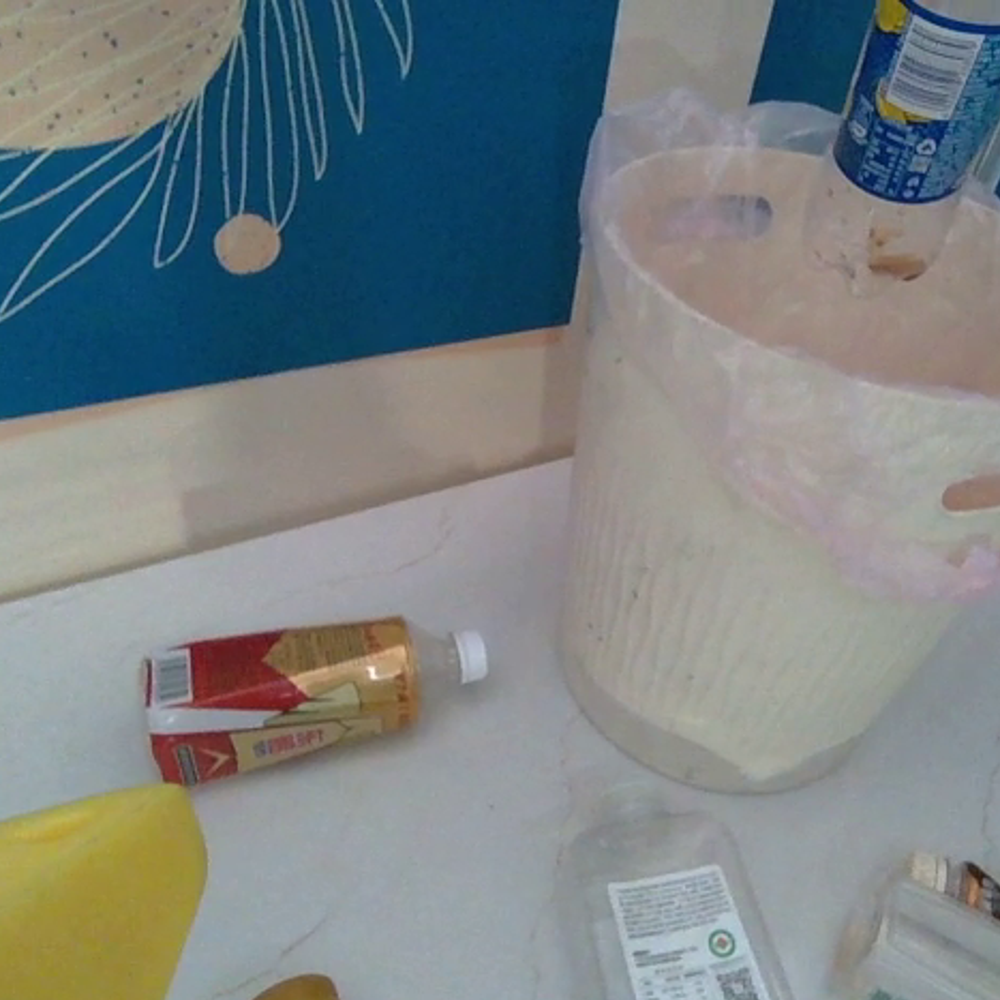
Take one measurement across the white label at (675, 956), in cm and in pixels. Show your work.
Real span ≈ 5.8 cm
Opposite edges: (627, 970), (745, 938)
Span in pixels = sqrt((745 - 627)^2 + (970 - 938)^2) = 122 px
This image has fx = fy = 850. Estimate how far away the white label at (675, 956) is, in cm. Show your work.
Depth = focal length * real span / span in pixels = 850 * 5.8 / 122 = 40.4 cm
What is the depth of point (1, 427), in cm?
46.3
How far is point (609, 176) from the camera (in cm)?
39.2
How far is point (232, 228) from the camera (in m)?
0.464
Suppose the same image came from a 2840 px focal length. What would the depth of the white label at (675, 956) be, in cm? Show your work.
Depth = focal length * real span / span in pixels = 2840 * 5.8 / 122 = 135.0 cm
